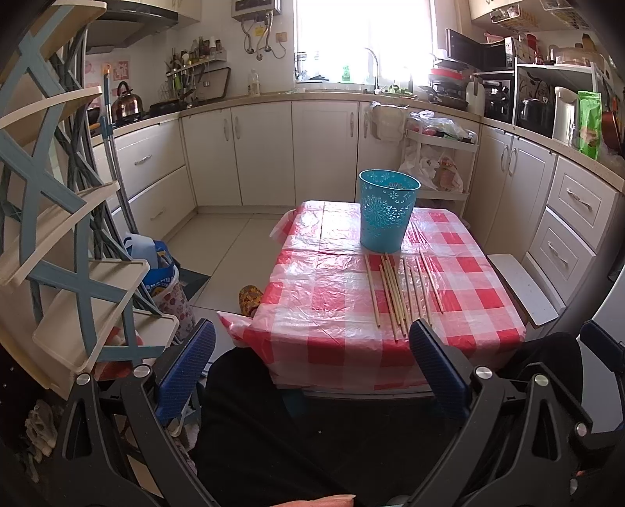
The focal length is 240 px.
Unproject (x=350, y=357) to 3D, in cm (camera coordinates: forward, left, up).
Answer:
(33.4, -6.0, -15.6)

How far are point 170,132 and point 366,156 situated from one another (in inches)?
47.68

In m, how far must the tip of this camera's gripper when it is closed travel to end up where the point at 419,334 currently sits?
0.06

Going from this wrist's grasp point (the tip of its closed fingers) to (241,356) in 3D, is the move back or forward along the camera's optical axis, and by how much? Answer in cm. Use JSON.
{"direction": "forward", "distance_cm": 23.5}

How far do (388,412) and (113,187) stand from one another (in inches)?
33.73

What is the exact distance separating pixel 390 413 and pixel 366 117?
1345mm

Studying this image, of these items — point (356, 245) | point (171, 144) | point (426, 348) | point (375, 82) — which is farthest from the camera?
point (375, 82)

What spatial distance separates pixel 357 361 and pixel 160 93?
2273 mm

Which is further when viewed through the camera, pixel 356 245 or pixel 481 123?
pixel 481 123

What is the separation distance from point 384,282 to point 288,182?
1.15 metres

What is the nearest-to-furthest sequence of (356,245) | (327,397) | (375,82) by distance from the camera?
(356,245)
(327,397)
(375,82)

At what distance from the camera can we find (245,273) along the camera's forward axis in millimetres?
1132

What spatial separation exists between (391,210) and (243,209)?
131.8 centimetres

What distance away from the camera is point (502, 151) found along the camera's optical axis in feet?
2.75

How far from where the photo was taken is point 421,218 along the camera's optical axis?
653 mm

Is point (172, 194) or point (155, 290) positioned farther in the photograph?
point (172, 194)

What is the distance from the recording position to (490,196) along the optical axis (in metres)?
1.01

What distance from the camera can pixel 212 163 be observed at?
4.607ft

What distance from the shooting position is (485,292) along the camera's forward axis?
1.303 ft

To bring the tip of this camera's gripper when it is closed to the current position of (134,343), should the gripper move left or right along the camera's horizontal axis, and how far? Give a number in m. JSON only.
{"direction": "left", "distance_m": 0.304}

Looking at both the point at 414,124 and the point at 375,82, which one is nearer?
the point at 414,124

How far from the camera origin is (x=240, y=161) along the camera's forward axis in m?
1.39

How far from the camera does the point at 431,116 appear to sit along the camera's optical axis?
892mm

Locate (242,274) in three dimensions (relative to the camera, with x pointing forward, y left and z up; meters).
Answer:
(1.127, 0.328, -0.101)

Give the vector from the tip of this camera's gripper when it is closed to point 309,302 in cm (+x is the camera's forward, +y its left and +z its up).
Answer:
(27.3, 0.2, -4.7)

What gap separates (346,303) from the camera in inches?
15.79

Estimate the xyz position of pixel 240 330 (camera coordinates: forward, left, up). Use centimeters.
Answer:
(36.9, 11.6, -12.6)
